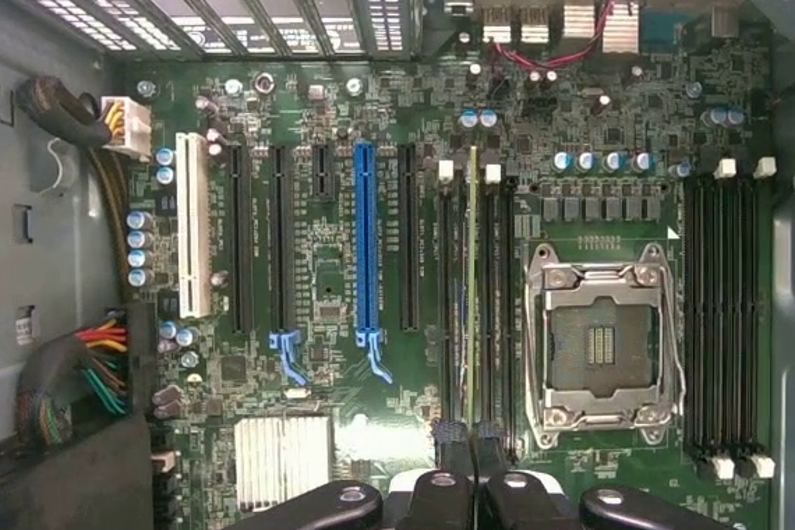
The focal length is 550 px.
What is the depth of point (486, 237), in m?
0.27
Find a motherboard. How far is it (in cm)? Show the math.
Pixel: (388, 250)
Edge pixels: (134, 286), (770, 279)
Apparent span = √((770 - 134)² + (286 - 279)²) = 636 px
Real span ≈ 31.5 cm
Depth = focal length × real span / apparent span = 550 × 31.5 / 636 = 27.2 cm
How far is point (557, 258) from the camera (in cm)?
27.5
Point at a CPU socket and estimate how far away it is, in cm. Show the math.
Pixel: (603, 368)
Edge pixels: (600, 264), (606, 429)
Apparent span = √((606 - 600)² + (429 - 264)²) = 165 px
Real span ≈ 8.3 cm
Depth = focal length × real span / apparent span = 550 × 8.3 / 165 = 27.7 cm
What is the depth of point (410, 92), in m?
0.27
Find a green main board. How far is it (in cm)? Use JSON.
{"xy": [410, 101], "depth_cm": 27.1}
